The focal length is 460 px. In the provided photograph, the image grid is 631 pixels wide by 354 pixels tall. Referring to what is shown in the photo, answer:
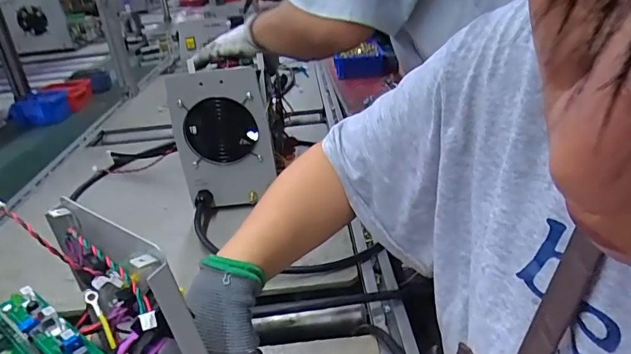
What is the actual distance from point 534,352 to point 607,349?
3.6 centimetres

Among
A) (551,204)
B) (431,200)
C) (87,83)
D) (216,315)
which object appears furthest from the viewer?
(87,83)

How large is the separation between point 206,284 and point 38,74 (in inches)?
93.73

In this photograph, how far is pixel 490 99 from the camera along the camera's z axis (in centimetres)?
28.4

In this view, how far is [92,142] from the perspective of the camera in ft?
3.911

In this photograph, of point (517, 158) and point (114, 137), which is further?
point (114, 137)

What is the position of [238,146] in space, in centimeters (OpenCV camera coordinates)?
(-12.3, -4.9, 73.5)

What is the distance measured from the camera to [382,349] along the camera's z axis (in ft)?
1.597

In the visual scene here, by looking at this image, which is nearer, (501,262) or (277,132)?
(501,262)

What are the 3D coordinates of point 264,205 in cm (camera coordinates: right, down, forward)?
(-4.3, 2.4, 39.1)

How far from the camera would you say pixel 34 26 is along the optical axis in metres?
2.209

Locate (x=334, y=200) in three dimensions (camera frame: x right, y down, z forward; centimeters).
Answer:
(1.7, 2.2, 42.3)

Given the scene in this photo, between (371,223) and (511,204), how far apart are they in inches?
6.95

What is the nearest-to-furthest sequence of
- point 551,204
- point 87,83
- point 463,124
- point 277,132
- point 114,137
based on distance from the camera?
point 551,204 < point 463,124 < point 277,132 < point 114,137 < point 87,83

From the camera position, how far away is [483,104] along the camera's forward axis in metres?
0.289

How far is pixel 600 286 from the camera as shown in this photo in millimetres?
219

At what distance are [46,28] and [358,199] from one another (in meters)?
2.325

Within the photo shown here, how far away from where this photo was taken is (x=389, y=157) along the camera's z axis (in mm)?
387

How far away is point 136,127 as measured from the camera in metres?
1.237

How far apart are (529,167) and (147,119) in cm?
115.0

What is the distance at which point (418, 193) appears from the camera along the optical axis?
0.375 metres

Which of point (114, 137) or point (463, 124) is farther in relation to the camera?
point (114, 137)

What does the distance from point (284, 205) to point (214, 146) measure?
1.219ft
